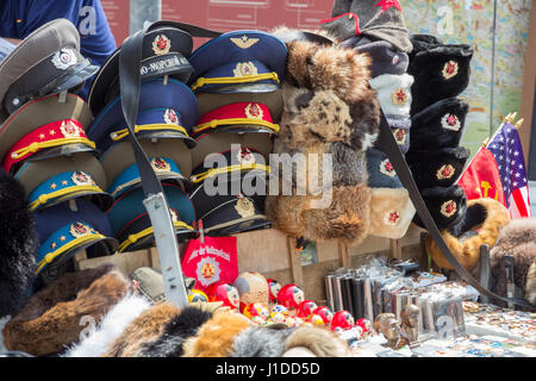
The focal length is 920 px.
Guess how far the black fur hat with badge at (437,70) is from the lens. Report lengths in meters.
Around 2.233 m

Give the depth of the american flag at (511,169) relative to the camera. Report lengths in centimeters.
Around 272.0 cm

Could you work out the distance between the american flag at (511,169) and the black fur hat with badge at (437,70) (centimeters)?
Around 61.9 cm

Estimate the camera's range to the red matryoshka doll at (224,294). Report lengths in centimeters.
Around 188.4 cm

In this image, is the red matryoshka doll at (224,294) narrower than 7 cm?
Yes

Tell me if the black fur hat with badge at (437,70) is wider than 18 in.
No

